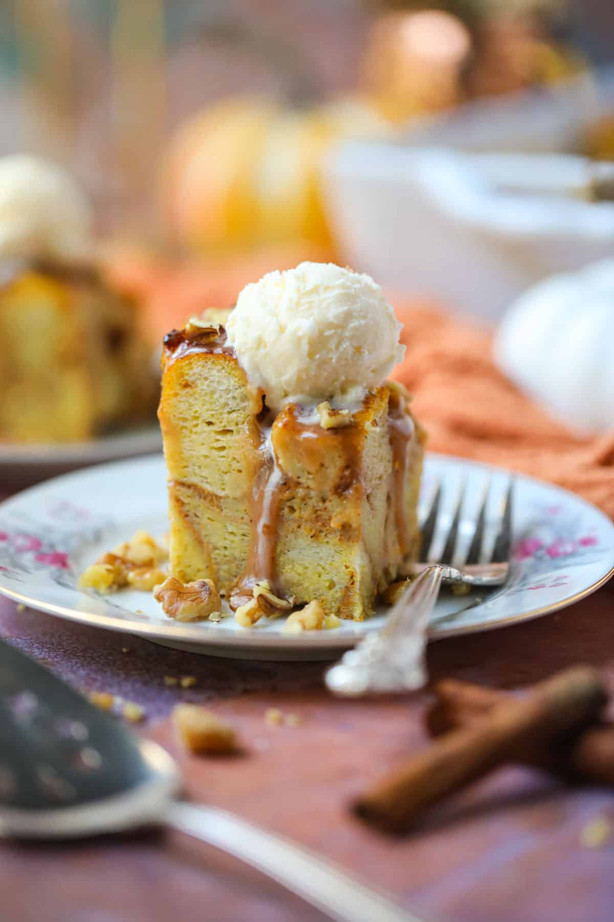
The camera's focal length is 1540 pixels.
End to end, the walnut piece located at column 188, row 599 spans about 2.0cm.
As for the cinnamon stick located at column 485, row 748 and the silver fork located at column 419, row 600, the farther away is the silver fork.
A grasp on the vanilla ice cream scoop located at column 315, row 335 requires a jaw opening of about 5.2cm.
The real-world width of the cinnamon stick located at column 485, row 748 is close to 1.1cm.
